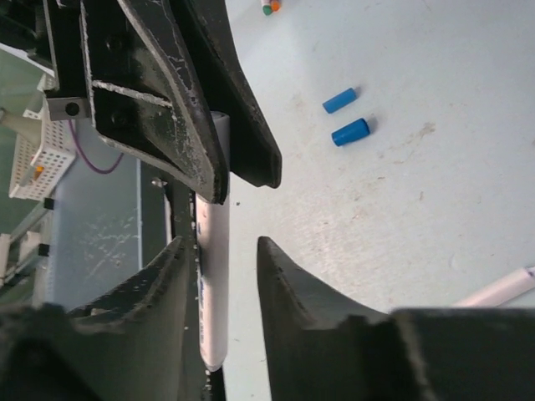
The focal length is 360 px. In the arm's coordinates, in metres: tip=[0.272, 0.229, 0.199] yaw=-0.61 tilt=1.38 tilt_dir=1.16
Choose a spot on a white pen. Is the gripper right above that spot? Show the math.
White pen: pixel (522, 280)
Spot straight below the gripper: (401, 294)
Error right in the image ≈ 0.076 m
Error up in the image ≈ -0.002 m
Image right, in the arm's axes = (cos(yaw), sin(yaw)) = (cos(-0.61), sin(-0.61)) = (0.820, -0.573)
Image up, in the arm's axes = (-sin(yaw), cos(yaw)) = (0.573, 0.820)
Move = error right × image right + error up × image up = 0.076 × (0.820, -0.573) + (-0.002) × (0.573, 0.820) = (0.061, -0.045) m
Target = tip + move = (0.272, 0.229) + (0.061, -0.045) = (0.333, 0.184) m
Distance to move = √(0.061² + (-0.045)²) = 0.076 m
Lined up (within 0.02 m)? 0.076 ≥ 0.02, so no
